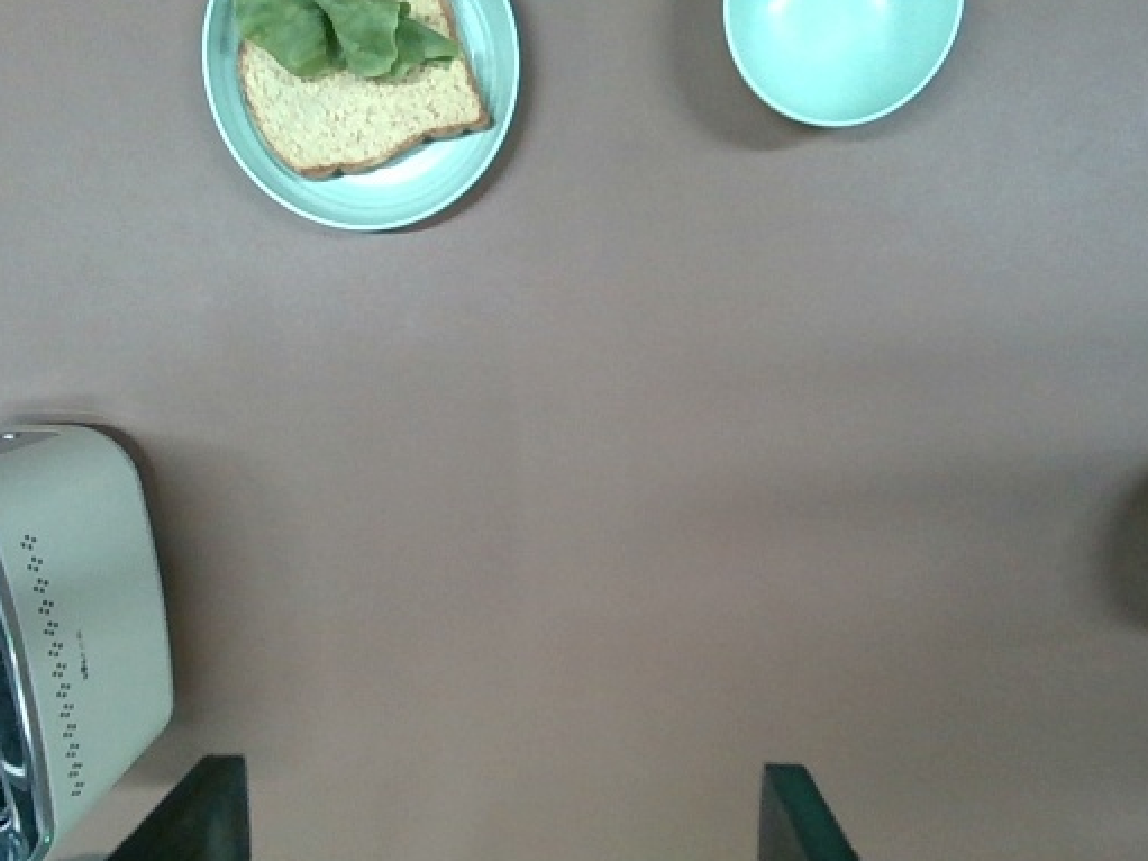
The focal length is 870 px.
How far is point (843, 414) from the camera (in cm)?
60.0
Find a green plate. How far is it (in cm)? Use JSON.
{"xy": [396, 196], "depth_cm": 57.1}
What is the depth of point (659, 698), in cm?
65.5
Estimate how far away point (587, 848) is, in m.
0.689
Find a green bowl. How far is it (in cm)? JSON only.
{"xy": [839, 21], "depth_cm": 53.3}
